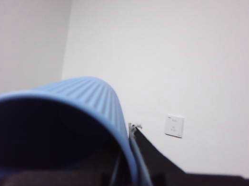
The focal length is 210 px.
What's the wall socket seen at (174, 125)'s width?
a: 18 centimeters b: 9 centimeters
b
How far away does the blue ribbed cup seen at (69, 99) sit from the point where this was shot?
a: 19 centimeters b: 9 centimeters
b
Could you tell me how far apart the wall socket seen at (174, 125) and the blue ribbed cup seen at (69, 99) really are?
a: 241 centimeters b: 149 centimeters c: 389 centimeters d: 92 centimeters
d
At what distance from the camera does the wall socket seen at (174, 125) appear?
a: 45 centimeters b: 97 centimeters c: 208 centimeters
b
